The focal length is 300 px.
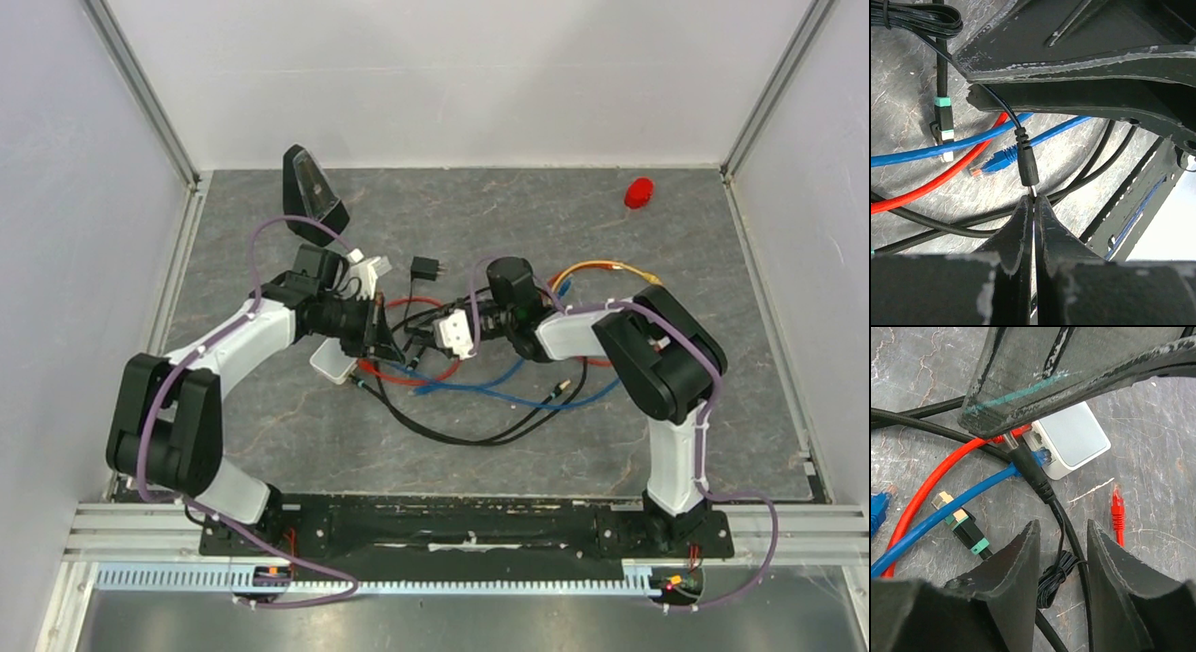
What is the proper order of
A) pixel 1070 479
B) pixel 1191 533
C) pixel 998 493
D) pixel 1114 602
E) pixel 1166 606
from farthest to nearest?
pixel 1191 533 > pixel 1070 479 > pixel 998 493 > pixel 1114 602 > pixel 1166 606

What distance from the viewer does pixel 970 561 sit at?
193 millimetres

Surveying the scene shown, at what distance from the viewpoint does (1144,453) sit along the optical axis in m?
0.335

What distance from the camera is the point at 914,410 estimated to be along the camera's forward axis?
0.196 metres

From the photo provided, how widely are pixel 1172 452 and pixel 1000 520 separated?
0.872 ft

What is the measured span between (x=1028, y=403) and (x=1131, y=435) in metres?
0.254

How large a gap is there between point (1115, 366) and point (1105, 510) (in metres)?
0.186

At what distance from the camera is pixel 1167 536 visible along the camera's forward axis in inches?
12.01

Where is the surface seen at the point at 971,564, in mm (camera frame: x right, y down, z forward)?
(-38, 47, 192)

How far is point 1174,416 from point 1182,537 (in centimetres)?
18.5

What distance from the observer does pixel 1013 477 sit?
23.0cm

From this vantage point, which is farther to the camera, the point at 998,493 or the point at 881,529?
the point at 998,493

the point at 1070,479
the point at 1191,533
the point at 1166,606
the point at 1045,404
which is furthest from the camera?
the point at 1191,533

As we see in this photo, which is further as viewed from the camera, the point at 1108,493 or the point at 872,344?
the point at 1108,493

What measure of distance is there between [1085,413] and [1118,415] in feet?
0.286

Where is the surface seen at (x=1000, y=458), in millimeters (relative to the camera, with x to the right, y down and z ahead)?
(-24, -23, 224)

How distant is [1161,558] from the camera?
0.288 meters

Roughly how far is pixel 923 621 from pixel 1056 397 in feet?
0.286

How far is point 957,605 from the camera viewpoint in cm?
4.4

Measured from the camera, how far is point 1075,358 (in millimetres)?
103

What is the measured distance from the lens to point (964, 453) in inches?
7.85

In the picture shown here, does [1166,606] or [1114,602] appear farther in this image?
[1114,602]

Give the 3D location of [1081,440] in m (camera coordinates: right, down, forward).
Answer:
(0.041, -0.041, 0.249)
